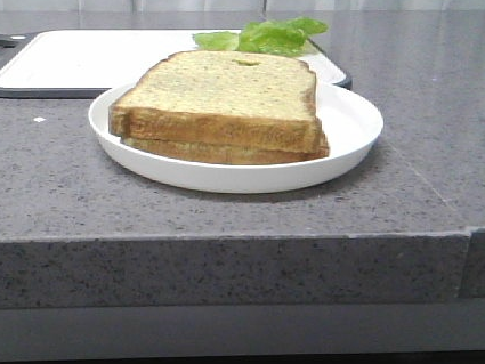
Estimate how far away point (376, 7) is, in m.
0.85
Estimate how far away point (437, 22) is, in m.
0.87
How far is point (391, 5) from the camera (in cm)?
85.6
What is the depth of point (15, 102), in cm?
44.4
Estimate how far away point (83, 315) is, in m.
0.30
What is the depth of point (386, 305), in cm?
30.5
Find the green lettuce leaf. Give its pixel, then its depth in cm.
(284, 34), 54.2 cm
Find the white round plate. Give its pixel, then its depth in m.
(347, 119), 0.383 m
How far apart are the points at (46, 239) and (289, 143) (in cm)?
13.1
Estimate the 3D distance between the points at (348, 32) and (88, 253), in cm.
73.6
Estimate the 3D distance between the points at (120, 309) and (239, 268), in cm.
7.4
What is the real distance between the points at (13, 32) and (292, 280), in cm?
70.6
